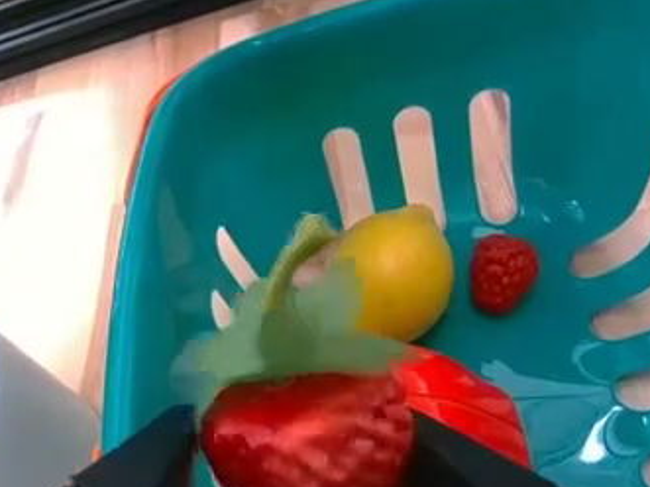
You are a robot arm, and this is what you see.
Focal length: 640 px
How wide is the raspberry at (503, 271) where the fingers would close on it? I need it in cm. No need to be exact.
roughly 2 centimetres
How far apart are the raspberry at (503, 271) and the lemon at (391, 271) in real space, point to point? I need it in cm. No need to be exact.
roughly 4 centimetres
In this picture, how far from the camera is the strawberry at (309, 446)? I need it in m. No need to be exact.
roughly 0.09 metres
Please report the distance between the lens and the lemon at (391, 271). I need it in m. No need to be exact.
roughly 0.21 metres
